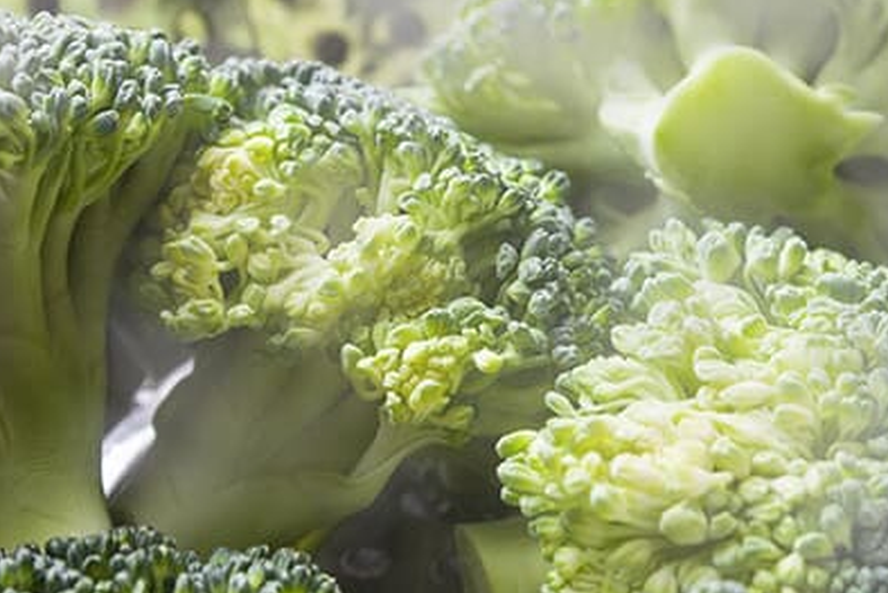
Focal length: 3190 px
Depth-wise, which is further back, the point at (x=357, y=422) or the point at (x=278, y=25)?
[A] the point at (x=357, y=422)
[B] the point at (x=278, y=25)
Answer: B
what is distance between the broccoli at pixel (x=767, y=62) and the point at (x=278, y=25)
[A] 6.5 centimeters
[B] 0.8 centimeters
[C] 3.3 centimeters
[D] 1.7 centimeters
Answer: A
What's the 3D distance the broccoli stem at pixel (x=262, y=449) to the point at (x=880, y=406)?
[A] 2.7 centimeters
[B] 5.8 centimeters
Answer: B
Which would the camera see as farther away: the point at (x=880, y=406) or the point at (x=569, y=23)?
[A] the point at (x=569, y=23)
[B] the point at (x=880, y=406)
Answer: A
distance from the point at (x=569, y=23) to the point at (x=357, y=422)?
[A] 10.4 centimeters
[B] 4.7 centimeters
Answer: B
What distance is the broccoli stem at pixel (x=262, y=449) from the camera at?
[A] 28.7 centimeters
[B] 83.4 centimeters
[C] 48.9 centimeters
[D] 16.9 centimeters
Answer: A
